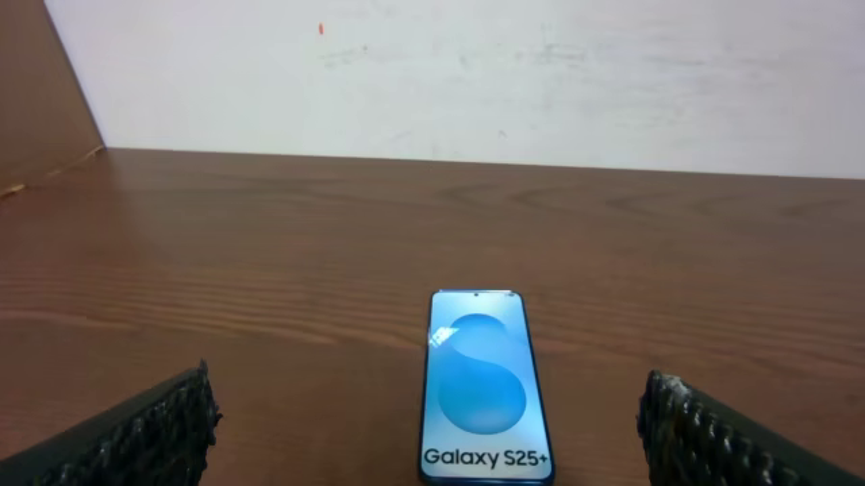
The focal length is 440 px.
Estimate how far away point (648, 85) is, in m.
0.530
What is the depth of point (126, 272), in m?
0.393
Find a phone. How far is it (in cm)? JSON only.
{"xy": [484, 436], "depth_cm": 25.2}
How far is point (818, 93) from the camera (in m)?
0.525
